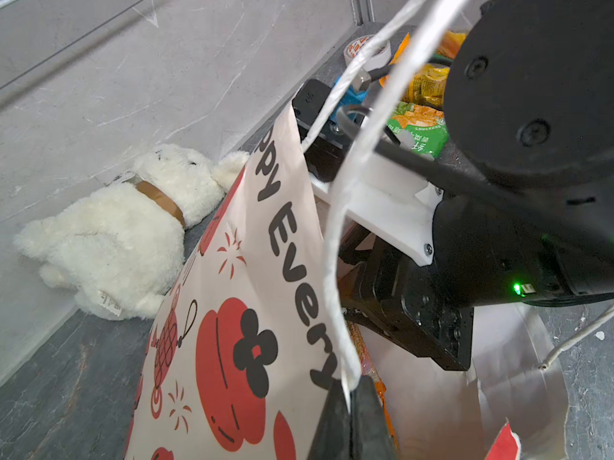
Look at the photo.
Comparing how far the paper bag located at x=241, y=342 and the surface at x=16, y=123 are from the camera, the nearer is the paper bag located at x=241, y=342.
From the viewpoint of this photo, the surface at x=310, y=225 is 11 cm away.
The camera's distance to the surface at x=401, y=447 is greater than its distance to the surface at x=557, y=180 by 16 cm.
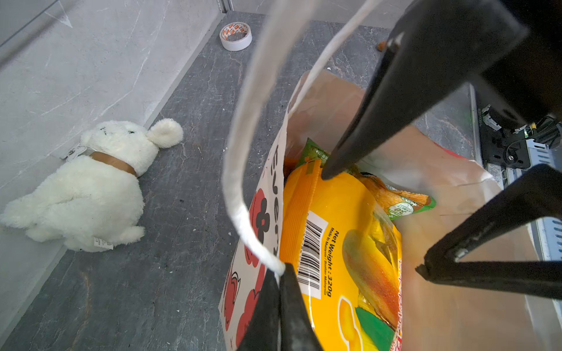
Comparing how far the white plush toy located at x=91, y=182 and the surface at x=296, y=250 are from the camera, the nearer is the surface at x=296, y=250.
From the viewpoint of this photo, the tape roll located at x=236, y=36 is 60 cm away.
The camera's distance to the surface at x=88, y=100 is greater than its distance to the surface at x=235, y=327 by 24 cm.
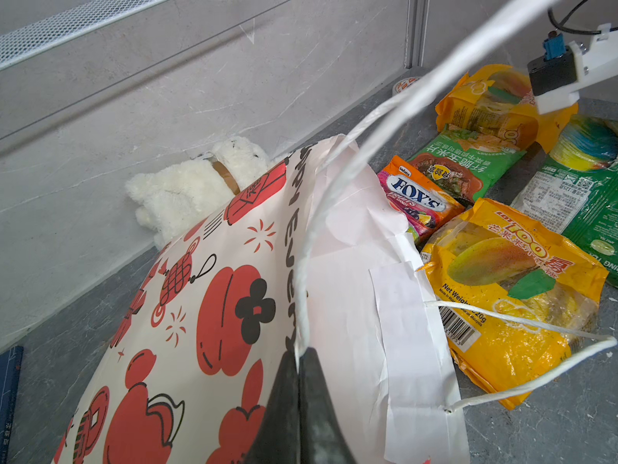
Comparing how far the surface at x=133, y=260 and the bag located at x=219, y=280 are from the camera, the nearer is the bag located at x=219, y=280.
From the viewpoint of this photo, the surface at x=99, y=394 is 19 cm away.
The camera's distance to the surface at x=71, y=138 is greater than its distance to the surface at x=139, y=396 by 19 cm.
